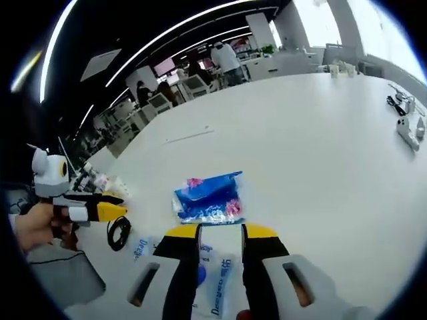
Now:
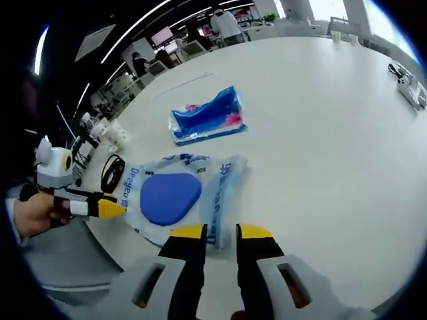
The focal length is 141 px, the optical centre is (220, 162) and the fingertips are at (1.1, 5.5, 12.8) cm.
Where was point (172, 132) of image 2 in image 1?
[176, 213]
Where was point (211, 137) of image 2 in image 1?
[214, 225]
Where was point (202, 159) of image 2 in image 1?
[206, 250]
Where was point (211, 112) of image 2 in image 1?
[212, 197]
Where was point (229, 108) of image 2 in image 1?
[230, 194]
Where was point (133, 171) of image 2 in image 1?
[142, 243]
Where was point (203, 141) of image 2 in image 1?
[206, 227]
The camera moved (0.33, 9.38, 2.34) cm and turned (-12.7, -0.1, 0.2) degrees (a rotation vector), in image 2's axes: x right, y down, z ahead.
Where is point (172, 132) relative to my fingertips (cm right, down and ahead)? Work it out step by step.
In image 1: (176, 213)
Lens distortion: too large to triangulate
Depth by eye ≈ 24.1 cm
Right of the camera ≈ -8.6 cm
Down from the camera ≈ -5.4 cm
Offset = (right, down, depth) − fingertips = (-8.6, -5.4, 24.1) − (1.1, 5.5, 12.8) = (-9.7, -10.9, 11.3) cm
Between the fingers? no
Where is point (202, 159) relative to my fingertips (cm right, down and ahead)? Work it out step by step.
In image 1: (206, 250)
Lens distortion: too large to triangulate
Depth by eye ≈ 18.5 cm
Right of the camera = (x − centre x) × depth ÷ focal length = (202 − 220) × 18.5 ÷ 141 = -2.4 cm
Down from the camera = (y − centre y) × depth ÷ focal length = (159 − 162) × 18.5 ÷ 141 = -0.4 cm
Offset = (right, down, depth) − fingertips = (-2.4, -0.4, 18.5) − (1.1, 5.5, 12.8) = (-3.5, -5.9, 5.7) cm
Between the fingers? no
